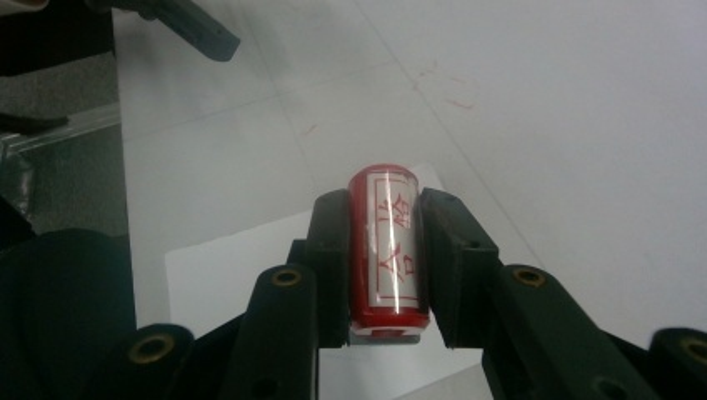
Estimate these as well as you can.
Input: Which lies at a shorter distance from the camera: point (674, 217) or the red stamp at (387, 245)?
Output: the red stamp at (387, 245)
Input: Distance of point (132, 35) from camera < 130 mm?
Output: no
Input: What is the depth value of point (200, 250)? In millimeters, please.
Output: 193 mm
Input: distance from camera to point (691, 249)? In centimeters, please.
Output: 18.7 cm
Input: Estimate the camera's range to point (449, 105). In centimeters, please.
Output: 24.5 cm
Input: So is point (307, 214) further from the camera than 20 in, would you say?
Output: no
